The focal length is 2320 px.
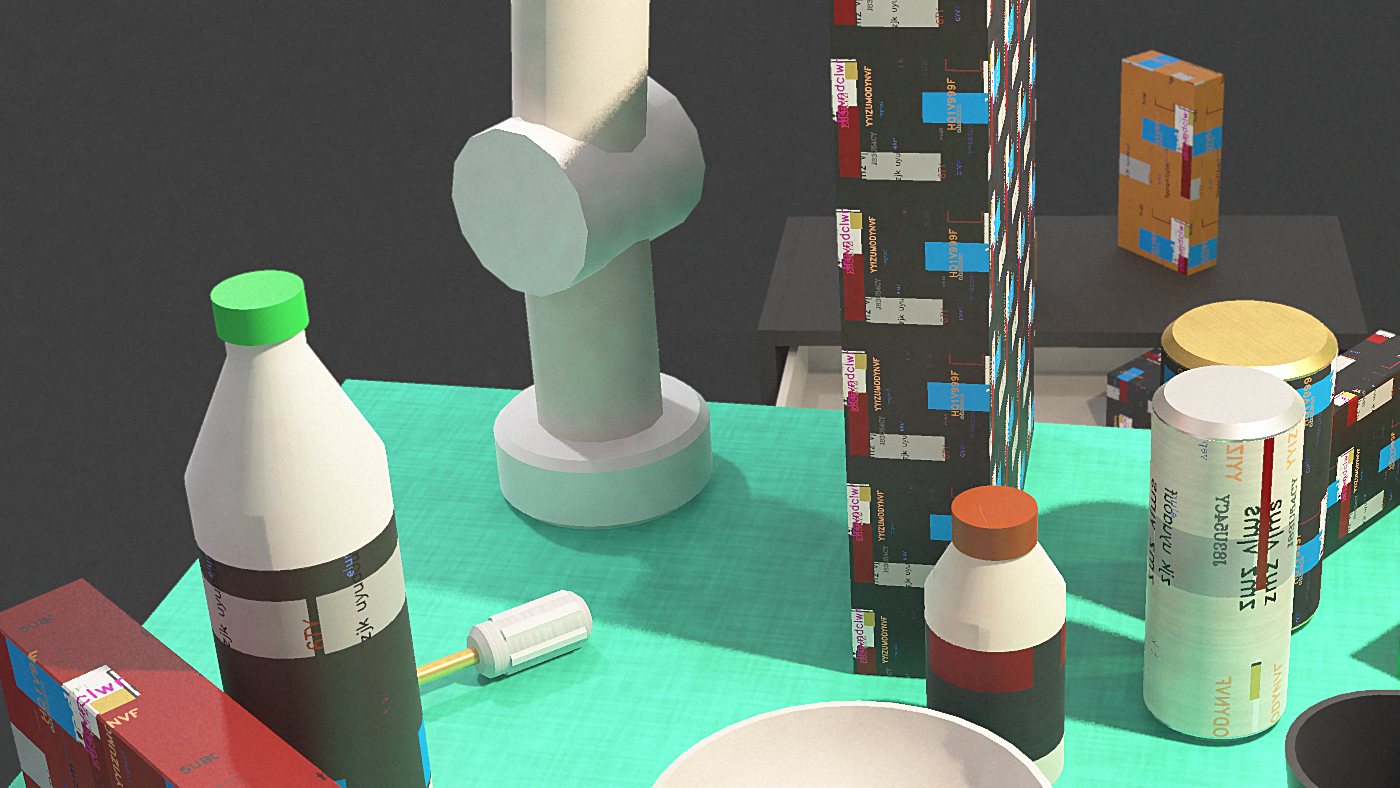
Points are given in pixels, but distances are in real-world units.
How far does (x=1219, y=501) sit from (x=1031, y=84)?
0.800ft

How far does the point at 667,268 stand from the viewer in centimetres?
349.0

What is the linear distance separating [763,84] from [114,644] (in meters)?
3.453

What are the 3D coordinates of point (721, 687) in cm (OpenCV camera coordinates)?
(0.8, 11.6, 91.5)

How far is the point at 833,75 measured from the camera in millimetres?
803

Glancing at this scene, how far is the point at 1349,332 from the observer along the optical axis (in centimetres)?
207.5

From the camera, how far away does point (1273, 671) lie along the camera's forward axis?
2.793ft

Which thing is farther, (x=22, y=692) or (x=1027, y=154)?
(x=1027, y=154)

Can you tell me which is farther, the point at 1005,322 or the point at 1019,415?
the point at 1019,415

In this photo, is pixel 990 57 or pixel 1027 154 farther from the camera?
pixel 1027 154

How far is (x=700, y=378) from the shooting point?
10.361ft

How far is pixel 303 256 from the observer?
142.32 inches

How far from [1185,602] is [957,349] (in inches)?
4.83

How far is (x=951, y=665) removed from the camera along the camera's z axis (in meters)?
0.821

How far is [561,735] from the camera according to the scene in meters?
0.893

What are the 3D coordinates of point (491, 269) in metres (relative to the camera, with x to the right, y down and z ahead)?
(-0.090, -0.053, 0.998)

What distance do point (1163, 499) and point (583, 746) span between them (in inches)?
9.36

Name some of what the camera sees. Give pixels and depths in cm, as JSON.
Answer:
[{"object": "can", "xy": [1221, 550], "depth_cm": 82.1}]
